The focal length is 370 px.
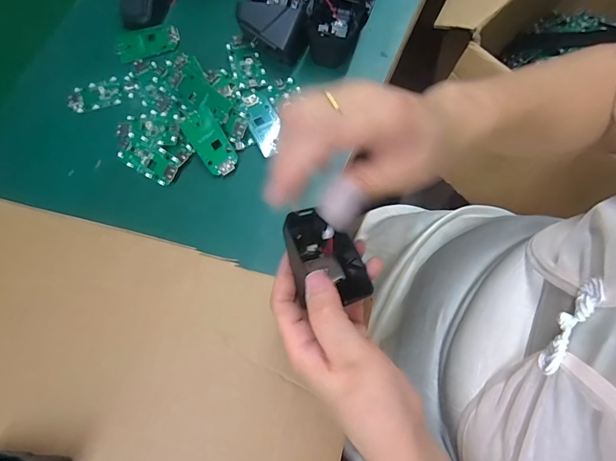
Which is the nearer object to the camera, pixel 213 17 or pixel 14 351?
pixel 14 351

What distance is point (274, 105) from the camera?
360mm

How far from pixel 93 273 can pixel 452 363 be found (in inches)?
12.64

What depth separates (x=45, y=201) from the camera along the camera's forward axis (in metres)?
0.343

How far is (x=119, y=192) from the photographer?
0.342 m

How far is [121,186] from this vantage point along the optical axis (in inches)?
13.53

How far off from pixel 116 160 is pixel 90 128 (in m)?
0.046

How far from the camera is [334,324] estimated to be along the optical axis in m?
0.201

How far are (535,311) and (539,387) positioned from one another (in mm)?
75

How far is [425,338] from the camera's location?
0.359m

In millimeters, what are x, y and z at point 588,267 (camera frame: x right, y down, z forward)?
(175, 23, 231)

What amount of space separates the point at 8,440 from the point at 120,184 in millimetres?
220

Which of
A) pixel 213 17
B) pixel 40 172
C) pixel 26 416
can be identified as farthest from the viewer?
pixel 213 17

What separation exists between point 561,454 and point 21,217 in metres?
0.443

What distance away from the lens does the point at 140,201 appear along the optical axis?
0.339 metres

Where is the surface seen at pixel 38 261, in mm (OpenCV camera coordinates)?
(-242, 28, 333)

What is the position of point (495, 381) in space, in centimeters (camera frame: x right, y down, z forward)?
(13.7, 11.1, 27.1)

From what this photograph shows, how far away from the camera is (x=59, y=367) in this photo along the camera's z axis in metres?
0.309

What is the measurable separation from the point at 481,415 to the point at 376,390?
13.3 cm

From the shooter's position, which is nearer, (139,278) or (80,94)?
(139,278)

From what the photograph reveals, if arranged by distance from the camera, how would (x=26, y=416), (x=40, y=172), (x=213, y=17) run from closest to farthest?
(x=26, y=416)
(x=40, y=172)
(x=213, y=17)

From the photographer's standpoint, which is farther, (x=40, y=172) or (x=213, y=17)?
(x=213, y=17)

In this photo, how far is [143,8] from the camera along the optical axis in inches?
14.98
